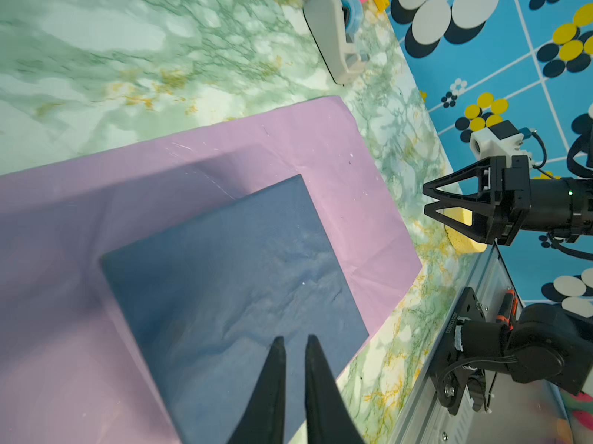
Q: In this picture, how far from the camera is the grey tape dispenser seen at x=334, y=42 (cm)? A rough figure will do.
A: 33 cm
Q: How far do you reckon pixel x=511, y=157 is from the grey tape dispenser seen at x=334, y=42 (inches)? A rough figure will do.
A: 10 in
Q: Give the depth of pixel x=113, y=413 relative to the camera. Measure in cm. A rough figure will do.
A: 16 cm
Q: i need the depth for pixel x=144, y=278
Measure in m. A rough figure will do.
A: 0.12 m
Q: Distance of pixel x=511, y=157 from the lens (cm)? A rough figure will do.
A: 30 cm
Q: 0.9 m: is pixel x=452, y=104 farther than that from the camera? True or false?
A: false
